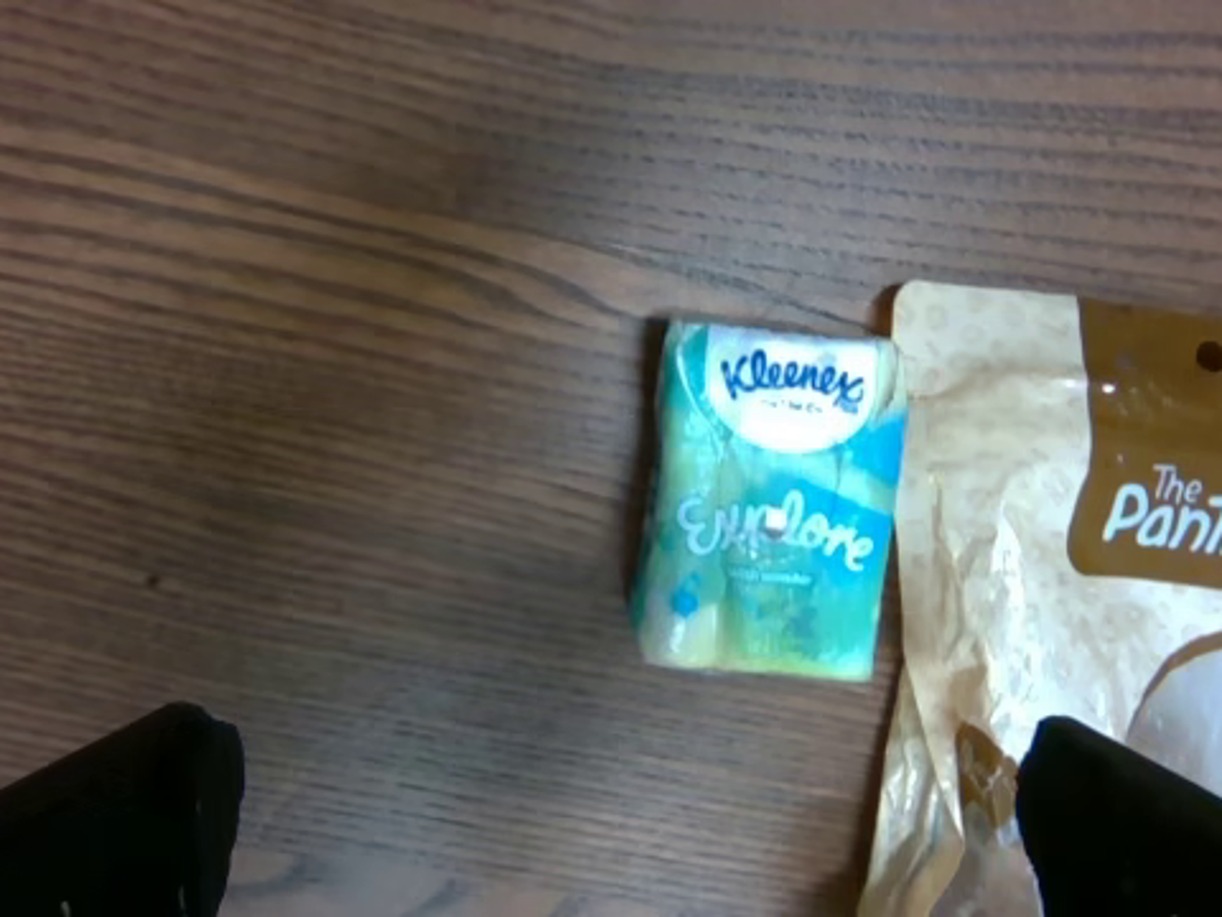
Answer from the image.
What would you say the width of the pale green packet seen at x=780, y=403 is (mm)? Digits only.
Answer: 51
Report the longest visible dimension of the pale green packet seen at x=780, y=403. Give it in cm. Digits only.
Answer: 7.2
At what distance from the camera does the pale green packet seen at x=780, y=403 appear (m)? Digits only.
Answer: 0.170
